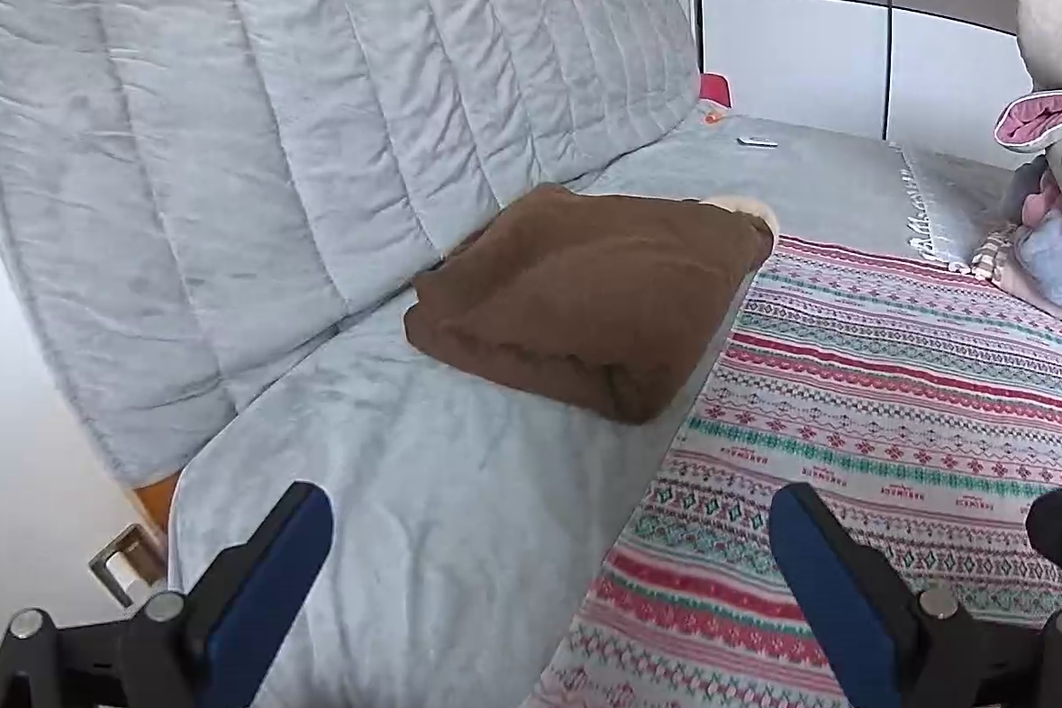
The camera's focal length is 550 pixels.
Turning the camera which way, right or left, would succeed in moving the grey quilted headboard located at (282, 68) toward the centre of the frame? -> Left
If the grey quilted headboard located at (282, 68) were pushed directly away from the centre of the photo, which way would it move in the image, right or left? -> Left
